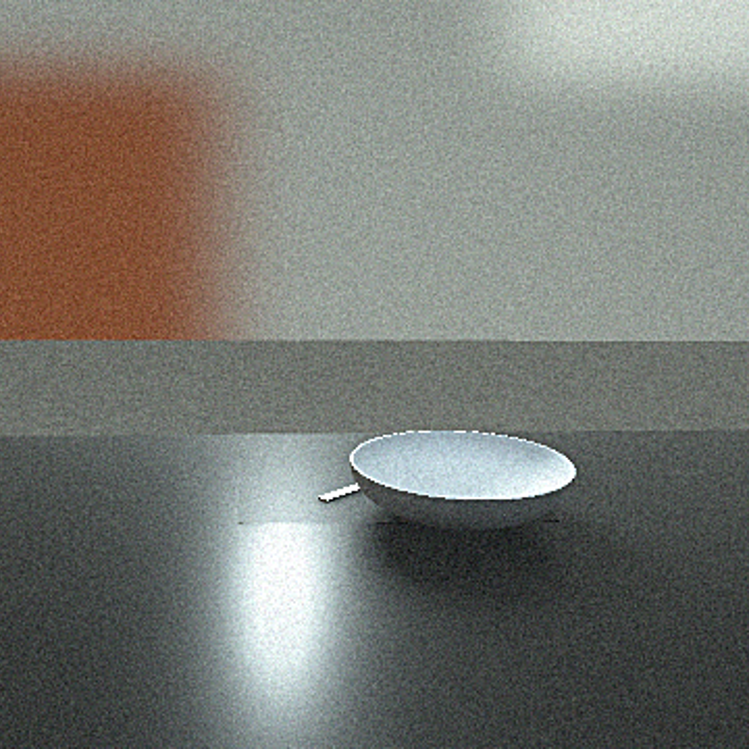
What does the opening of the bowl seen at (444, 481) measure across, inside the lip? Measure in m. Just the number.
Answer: 0.22
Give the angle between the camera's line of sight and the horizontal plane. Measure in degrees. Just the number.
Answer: 13
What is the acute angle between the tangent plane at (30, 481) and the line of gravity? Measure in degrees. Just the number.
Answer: 90
